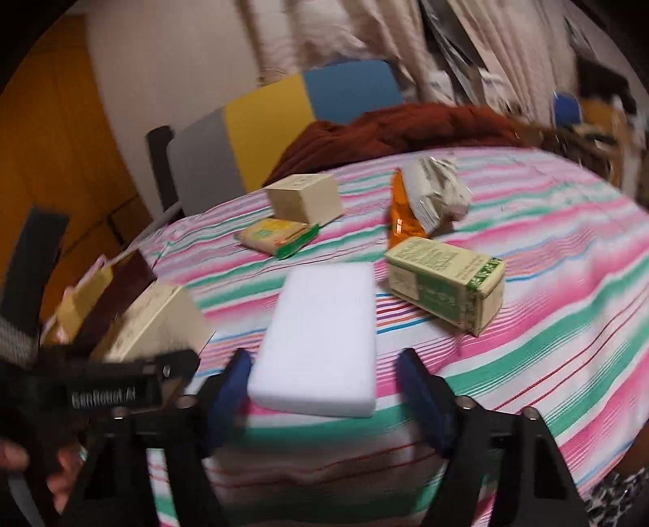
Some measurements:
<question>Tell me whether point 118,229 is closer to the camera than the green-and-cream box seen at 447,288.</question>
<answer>No.</answer>
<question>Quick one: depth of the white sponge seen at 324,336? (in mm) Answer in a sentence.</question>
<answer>In camera coordinates, the white sponge seen at 324,336 has a depth of 121 millimetres.</answer>
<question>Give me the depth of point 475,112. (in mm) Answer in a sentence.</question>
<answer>The range from the camera to point 475,112 is 385 millimetres.</answer>
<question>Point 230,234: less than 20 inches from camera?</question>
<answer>Yes.</answer>
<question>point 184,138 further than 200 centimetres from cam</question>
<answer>No.</answer>
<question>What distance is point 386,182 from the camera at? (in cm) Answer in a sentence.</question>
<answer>The estimated depth of point 386,182 from the camera is 34.2 centimetres.</answer>
